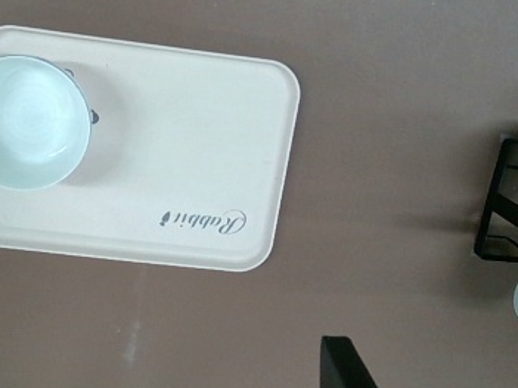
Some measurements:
Where does the tray at column 186, row 155 sit laterally compared with the fingertips? Reply in plain English. -> It comes to 0.2 inches right.
The tray at column 186, row 155: how far above or below the gripper axis, as the wrist camera sees it? Reply in plain English. -> 0.2 inches up in the tool frame.
How far ahead of your fingertips is the tray at column 186, row 155, counting only the way the gripper faces? Reply in plain English. -> 15.9 inches forward.
